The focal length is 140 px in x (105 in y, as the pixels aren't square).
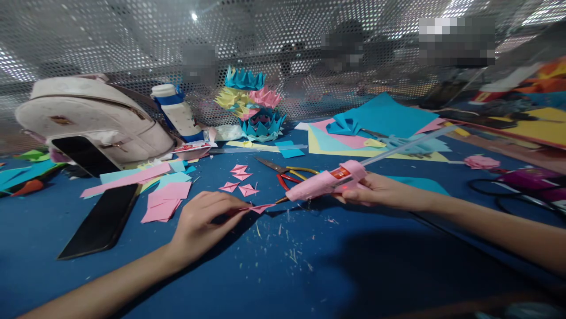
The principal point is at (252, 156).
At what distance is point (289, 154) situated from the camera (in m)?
0.380

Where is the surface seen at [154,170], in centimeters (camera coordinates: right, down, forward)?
(-25.6, 4.8, 35.9)

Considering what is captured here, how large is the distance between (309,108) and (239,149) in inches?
16.39

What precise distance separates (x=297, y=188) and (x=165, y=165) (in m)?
0.350

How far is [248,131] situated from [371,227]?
1.270 ft

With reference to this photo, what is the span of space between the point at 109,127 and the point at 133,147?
0.076 meters

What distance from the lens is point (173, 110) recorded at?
15.40 inches

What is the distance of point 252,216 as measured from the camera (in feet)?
0.806

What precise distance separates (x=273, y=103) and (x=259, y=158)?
219mm

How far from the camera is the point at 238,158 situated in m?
0.393

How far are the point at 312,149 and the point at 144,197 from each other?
1.460 ft

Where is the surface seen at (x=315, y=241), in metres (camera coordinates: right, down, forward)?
(0.094, 0.167, 0.205)

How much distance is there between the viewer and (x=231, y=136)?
468mm

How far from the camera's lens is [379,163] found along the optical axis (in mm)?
317

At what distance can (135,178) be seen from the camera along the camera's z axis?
1.126 feet

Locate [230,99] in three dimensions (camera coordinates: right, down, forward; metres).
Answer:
(-0.063, -0.214, 0.384)

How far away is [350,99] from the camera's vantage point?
636mm

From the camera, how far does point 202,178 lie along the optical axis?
33.6cm
